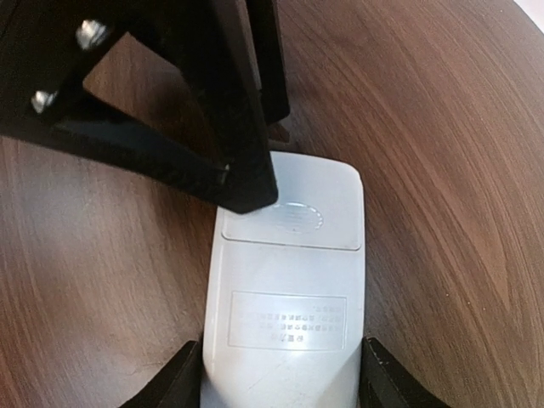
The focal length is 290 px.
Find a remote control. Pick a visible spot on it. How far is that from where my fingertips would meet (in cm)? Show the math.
Where the fingertips would meet: pixel (280, 356), depth: about 9.2 cm
Remote control: pixel (289, 289), depth: about 8.9 cm
Ahead = object depth - fingertip depth = 8.9 - 9.2 = -0.3 cm
Right of the fingertips: about 0.3 cm
Down from the fingertips: about -2.7 cm
Distance = sqrt(ahead^2 + right^2 + down^2) = sqrt((-0.3)^2 + 0.3^2 + (-2.7)^2) = 2.7 cm
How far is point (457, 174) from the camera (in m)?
0.136
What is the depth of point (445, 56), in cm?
17.1
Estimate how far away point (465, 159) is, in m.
0.141
